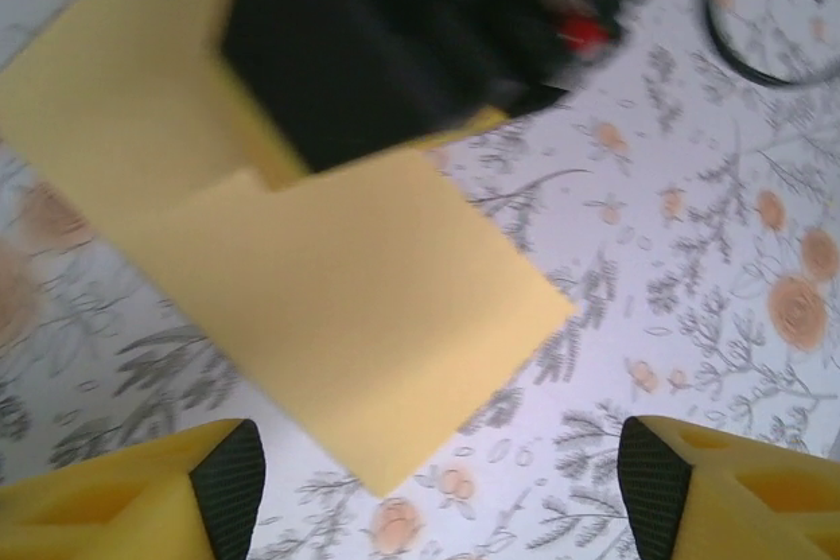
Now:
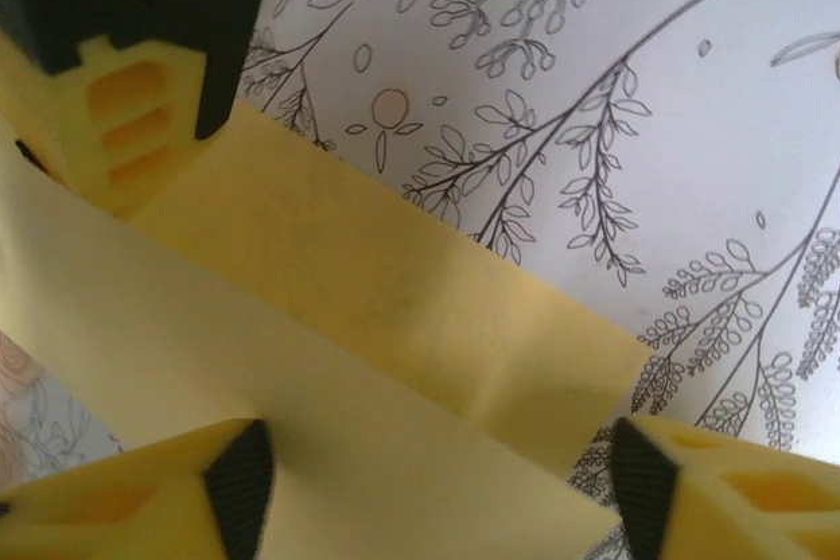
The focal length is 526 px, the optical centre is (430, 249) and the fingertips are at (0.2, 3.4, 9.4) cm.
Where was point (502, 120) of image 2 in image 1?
[485, 187]
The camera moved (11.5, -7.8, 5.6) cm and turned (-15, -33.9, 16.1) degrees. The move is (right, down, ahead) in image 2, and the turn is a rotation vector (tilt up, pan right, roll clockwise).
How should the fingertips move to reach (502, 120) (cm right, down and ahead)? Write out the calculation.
Same point in image 1: (485, 187)
Lens distortion: small
Corrected for the turn = (485, 187) rotated by (15, 33.9, -16.1) degrees = (834, -79)
Disparity in x = 834 - 502 = 332 px
Pixels from centre = 834 - 430 = 404 px
Depth = (focal length · move right - pixels from centre · move ahead) / disparity = (526 · 11.5 - 404 · 5.6) / 332 = (6049 - 2262.4) / 332 = 3786.6 / 332 = 11.4 cm
Right of the camera = (x - centre x) · depth / focal length = (502 - 430) · 11.4 / 526 = 1.6 cm
Down from the camera = (y - centre y) · depth / focal length = (120 - 249) · 11.4 / 526 = -2.8 cm
Offset = (right, down, depth) - fingertips = (1.6, -2.8, 11.4) - (0.2, 3.4, 9.4) = (1.4, -6.2, 2.0) cm
Between the fingers? no
